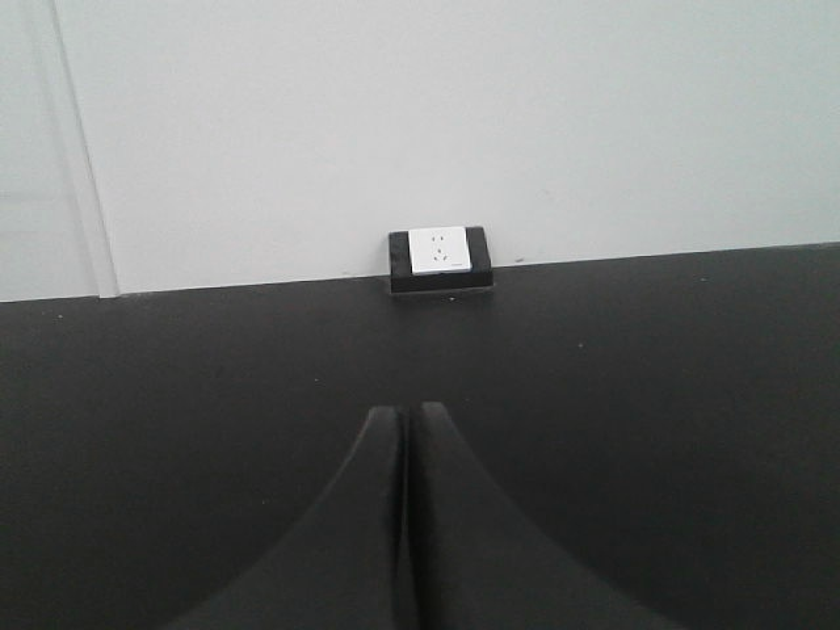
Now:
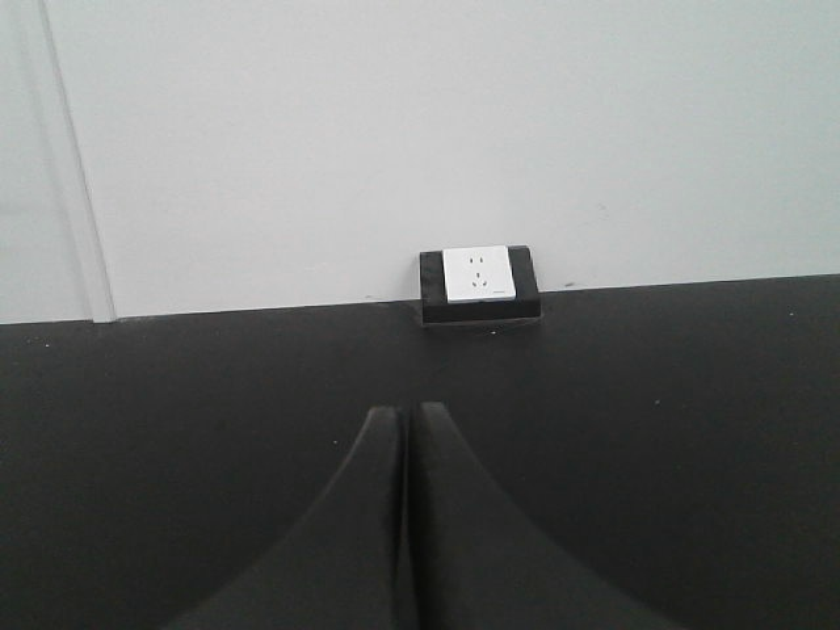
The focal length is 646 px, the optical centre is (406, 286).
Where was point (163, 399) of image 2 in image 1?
[170, 353]
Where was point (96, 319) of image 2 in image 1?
[102, 295]
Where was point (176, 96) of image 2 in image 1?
[174, 97]
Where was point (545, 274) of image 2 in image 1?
[497, 251]
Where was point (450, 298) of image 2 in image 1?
[415, 271]
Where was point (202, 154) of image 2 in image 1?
[197, 147]
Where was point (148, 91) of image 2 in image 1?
[149, 92]
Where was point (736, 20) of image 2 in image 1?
[654, 31]
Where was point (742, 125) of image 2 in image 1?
[662, 120]
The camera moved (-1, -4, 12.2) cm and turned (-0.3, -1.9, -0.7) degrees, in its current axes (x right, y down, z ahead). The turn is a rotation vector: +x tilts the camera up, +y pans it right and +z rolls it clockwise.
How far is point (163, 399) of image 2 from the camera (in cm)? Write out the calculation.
Same point in image 1: (170, 353)
Lens distortion: small
With the camera's turn undone = (170, 353) rotated by (0.3, 1.9, 0.7) degrees = (193, 346)
Parallax in y = 346 − 399 = -53 px
Pixels from centre = 346 − 286 = 60 px
Depth = (focal length × move down − pixels from centre × move ahead) / parallax = (646 × (-4) − 60 × 12.2) / (-53) = (-2584 − 732) / (-53) = -3316 / (-53) = 62.6 cm
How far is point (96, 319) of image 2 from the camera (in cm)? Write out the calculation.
Same point in image 1: (102, 295)
Lens distortion: small
With the camera's turn undone = (102, 295) rotated by (0.3, 1.9, 0.7) degrees = (128, 288)
Parallax in x = 128 − 96 = 32 px
Pixels from centre = 128 − 406 = -278 px
Depth = (focal length × move right − pixels from centre × move ahead) / parallax = (646 × (-1) − (-278) × 12.2) / 32 = (-646 − (-3391.6)) / 32 = 2745.6 / 32 = 85.8 cm
